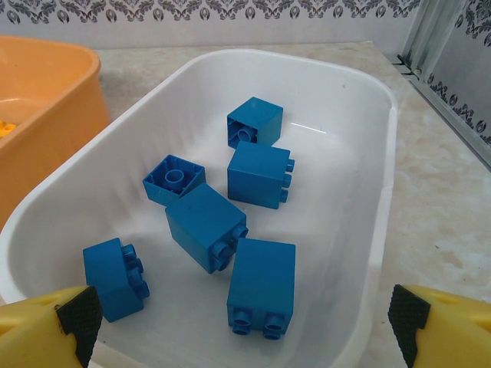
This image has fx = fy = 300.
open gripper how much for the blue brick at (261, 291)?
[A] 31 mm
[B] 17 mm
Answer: [A] 31 mm
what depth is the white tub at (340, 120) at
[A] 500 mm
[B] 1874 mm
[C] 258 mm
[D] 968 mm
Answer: [C] 258 mm
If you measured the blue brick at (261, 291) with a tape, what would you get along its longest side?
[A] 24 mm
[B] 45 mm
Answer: [B] 45 mm
